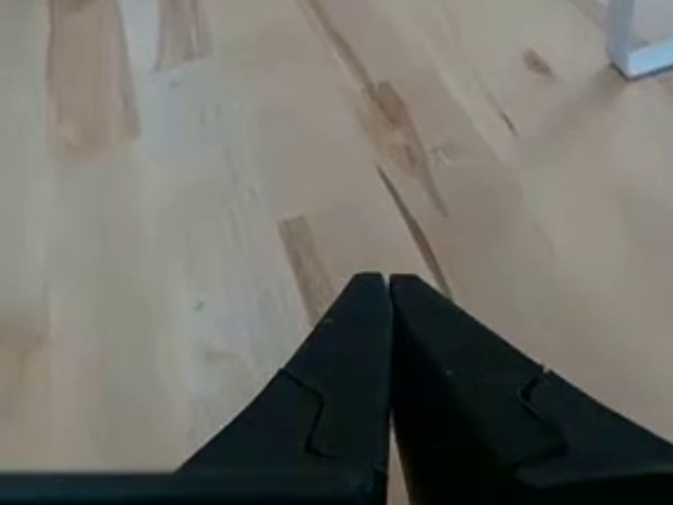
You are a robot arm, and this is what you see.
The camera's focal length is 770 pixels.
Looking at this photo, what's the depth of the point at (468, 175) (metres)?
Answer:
0.288 m.
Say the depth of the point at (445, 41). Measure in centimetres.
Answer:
34.8 cm.
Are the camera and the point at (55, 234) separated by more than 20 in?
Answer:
No.
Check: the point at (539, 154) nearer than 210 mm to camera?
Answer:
No.
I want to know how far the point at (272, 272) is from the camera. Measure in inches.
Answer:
10.7 in.
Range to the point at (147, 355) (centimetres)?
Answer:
25.7 cm.
